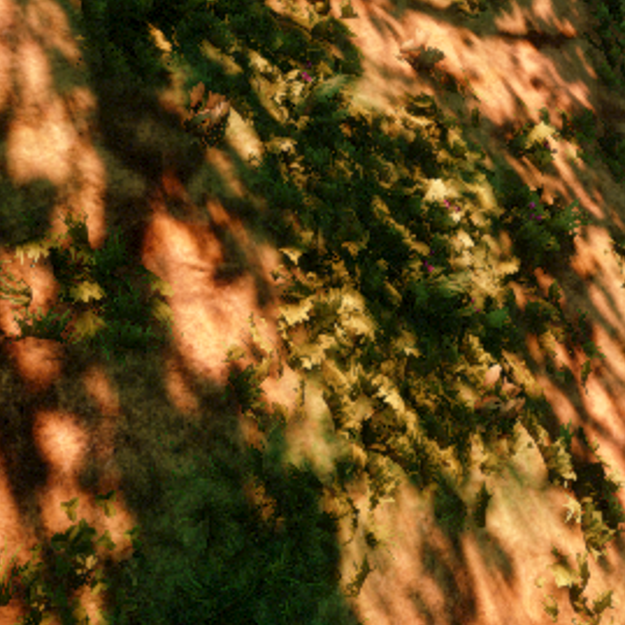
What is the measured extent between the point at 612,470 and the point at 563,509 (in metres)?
0.77

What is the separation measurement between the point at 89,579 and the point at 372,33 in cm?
537

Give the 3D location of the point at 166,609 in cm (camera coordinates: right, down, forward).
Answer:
(-79, 150, 406)

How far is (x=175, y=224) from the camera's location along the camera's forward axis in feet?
15.8

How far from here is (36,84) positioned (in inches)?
174

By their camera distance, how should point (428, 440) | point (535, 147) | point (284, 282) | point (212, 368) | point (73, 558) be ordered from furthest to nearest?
point (535, 147) → point (428, 440) → point (284, 282) → point (212, 368) → point (73, 558)

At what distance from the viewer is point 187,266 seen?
4759 mm

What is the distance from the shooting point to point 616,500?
6.49m

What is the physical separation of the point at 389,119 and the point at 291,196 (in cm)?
166

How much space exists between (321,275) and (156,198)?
1.37 metres

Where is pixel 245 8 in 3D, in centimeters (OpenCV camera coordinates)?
(-56, -254, 590)

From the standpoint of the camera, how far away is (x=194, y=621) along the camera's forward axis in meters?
4.14

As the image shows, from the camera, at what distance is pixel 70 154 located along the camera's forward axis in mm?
4426

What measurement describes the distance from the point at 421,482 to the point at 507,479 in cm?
84

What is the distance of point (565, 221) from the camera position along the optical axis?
712cm

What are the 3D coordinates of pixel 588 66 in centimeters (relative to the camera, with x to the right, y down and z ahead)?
(330, -310, 960)

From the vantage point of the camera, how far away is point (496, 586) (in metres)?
5.59

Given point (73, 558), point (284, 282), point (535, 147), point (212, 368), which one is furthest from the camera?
point (535, 147)

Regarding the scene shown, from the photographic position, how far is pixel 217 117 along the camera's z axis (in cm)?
512

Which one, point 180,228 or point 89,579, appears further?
point 180,228

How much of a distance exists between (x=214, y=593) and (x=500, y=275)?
3811 millimetres

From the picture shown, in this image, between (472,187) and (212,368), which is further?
(472,187)

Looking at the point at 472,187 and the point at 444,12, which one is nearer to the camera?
the point at 472,187
